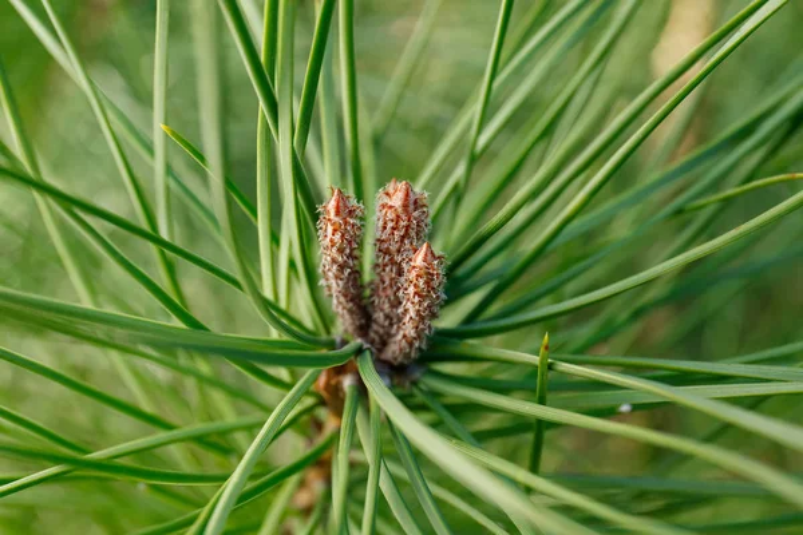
The pine cone cluster at pixel x=392, y=270 is approximately 18 millimeters in width.
distance from the immature pine cone at pixel x=394, y=254 to the pine cone cluster at pixel x=392, y=270 is roughly 3 millimeters
Physically, the pine cone cluster at pixel x=392, y=270 is about 26 millimeters in length.
